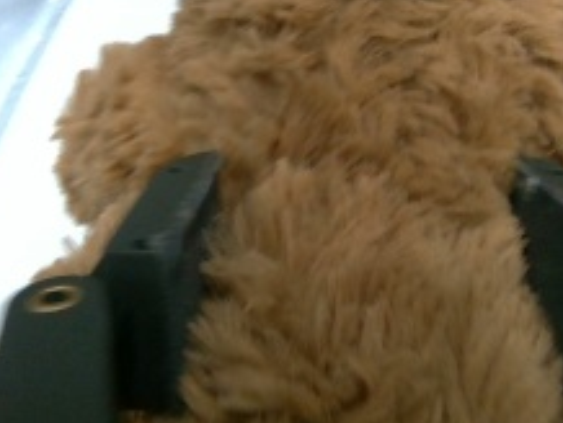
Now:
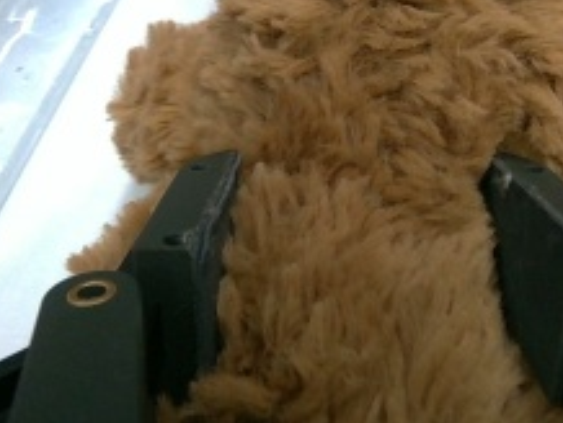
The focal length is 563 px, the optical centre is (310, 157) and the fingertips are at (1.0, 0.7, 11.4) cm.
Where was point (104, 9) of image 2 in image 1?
[32, 57]
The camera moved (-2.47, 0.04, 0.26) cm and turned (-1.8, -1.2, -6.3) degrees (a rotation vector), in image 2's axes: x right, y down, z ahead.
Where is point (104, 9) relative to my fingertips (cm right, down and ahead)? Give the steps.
Same point in image 1: (32, 57)
Lens distortion: small
Without the rotation = (32, 57) rotated by (1.8, 1.2, 6.3) degrees = (58, 11)
Parallax in x = 58 - 104 = -46 px
Pixels from centre = 58 - 310 = -252 px
Depth = (focal length * move right - pixels from centre * move ahead) / parallax = (563 * (-2.47) - (-252) * 0.26) / (-46) = (-1390.61 - (-65.52)) / (-46) = -1325.09 / (-46) = 28.8 cm
Right of the camera = (x - centre x) * depth / focal length = (104 - 310) * 28.8 / 563 = -10.5 cm
Down from the camera = (y - centre y) * depth / focal length = (9 - 157) * 28.8 / 563 = -7.6 cm
Offset = (right, down, depth) - fingertips = (-10.5, -7.6, 28.8) - (1.0, 0.7, 11.4) = (-11.5, -8.3, 17.4) cm
Between the fingers? no
